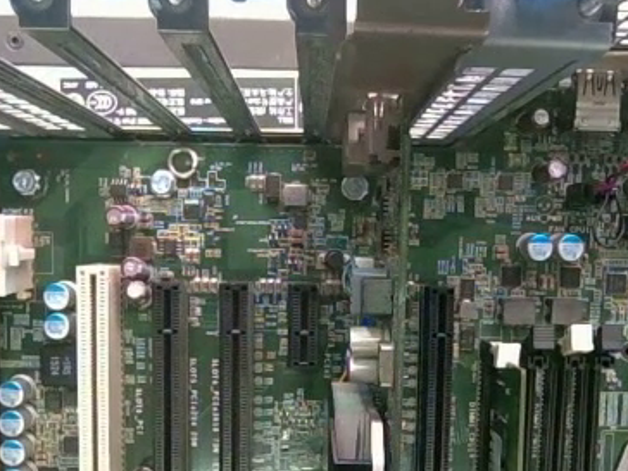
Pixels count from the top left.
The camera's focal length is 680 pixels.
Who is nearer to the camera, the spot at (596, 52) or the spot at (159, 283)? Answer in a sentence.
=> That would be the spot at (596, 52).
How far does the spot at (180, 121) lie from the point of view of this shot? Tell me briefly.
=> Estimated at 19.4 centimeters.
Which of these is closer to the viewer: the spot at (397, 21) or the spot at (518, 200)? Answer in a sentence.
=> The spot at (397, 21) is closer.
Using depth, how far is the spot at (568, 359) from the spot at (159, 283)? Tell me briefly.
=> Looks like 12.8 centimeters.
Give me the depth of the spot at (568, 359). Answer in a sentence.
=> I'd estimate 20.6 centimeters.
From this vantage point, how far off is the spot at (16, 278)? Tell me briefly.
=> Maybe 19.8 centimeters.
How distant is the spot at (180, 121) from the spot at (518, 200)? Tell me briefly.
=> About 10.4 centimeters.
